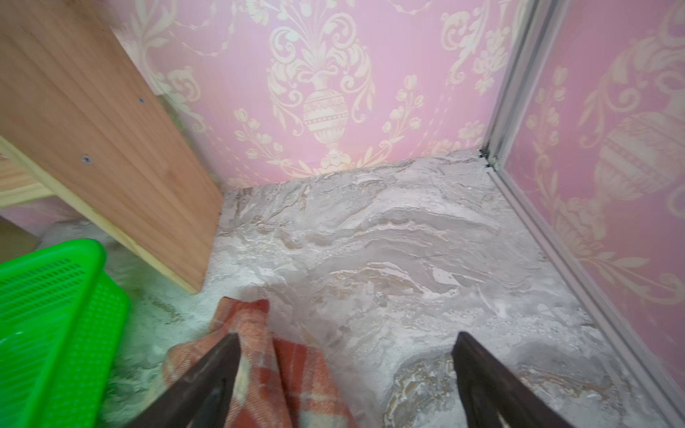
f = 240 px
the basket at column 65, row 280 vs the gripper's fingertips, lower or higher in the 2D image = higher
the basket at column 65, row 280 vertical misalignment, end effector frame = 11.5 cm down
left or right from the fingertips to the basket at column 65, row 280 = left
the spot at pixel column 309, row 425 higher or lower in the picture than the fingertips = lower
